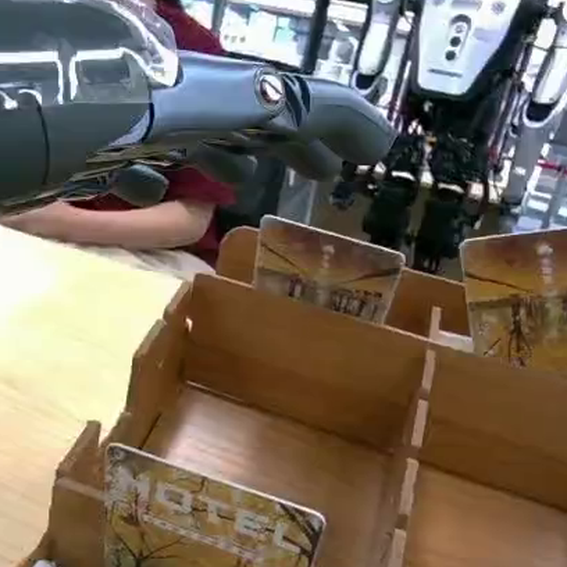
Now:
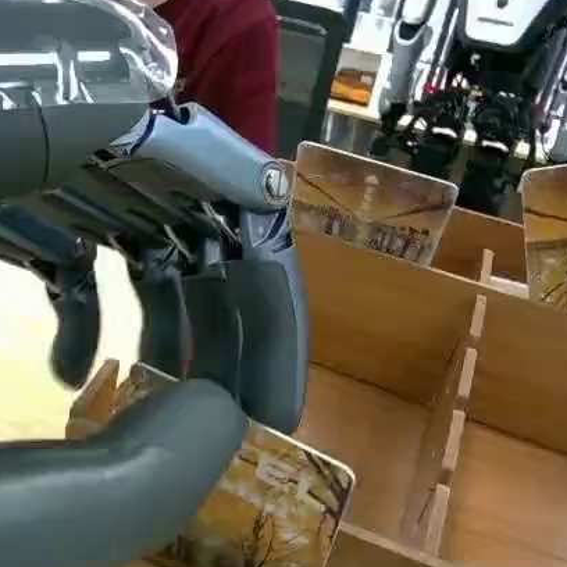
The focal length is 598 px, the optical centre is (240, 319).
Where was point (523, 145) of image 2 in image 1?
[477, 186]
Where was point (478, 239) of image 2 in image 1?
[427, 298]
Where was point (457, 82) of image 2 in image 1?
[413, 128]
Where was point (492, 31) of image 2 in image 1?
[443, 81]
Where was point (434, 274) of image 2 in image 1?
[387, 331]
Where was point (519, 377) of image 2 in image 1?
[468, 423]
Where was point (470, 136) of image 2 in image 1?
[427, 179]
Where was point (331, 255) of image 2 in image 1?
[294, 316]
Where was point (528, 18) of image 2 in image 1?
[475, 71]
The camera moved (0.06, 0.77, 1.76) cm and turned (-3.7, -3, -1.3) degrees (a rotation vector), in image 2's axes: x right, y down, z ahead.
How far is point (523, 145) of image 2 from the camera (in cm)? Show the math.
In image 1: (477, 186)
Lens distortion: small
Corrected for the turn = (477, 186) rotated by (3.7, 3, 1.3) degrees = (522, 147)
Parallax in y = 147 - 145 = 2 px, too small to triangulate
Estimated depth ≈ 180.8 cm
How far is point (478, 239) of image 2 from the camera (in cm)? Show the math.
In image 1: (427, 298)
Lens distortion: small
Corrected for the turn = (427, 298) rotated by (3.7, 3, 1.3) degrees = (464, 263)
Parallax in y = 263 - 239 = 24 px
Pixels from centre = 263 - 319 = -56 px
Depth = (focal length · move down - pixels from centre · move ahead) / parallax = (598 · 0.77 - (-56) · 1.76) / 24 = (460.46 - (-98.56)) / 24 = 559.02 / 24 = 23.3 cm
